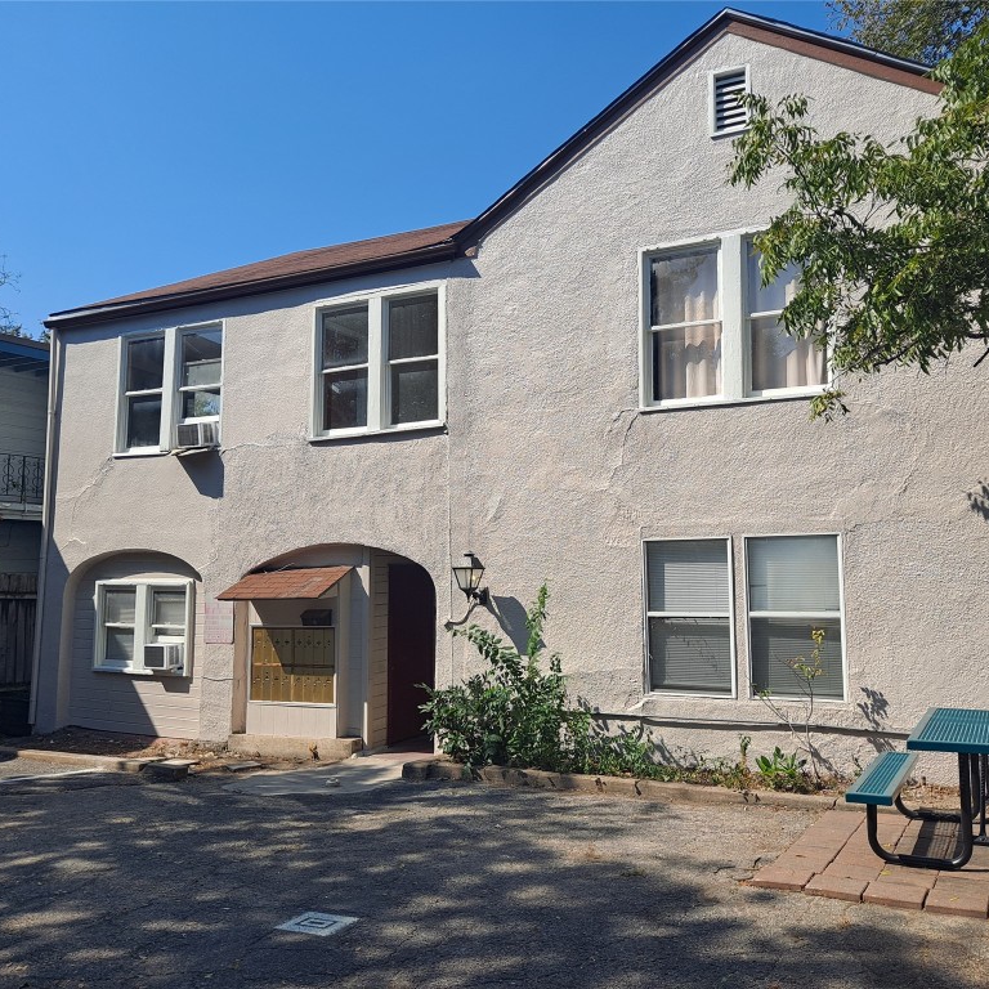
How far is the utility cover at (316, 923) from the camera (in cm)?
478.7
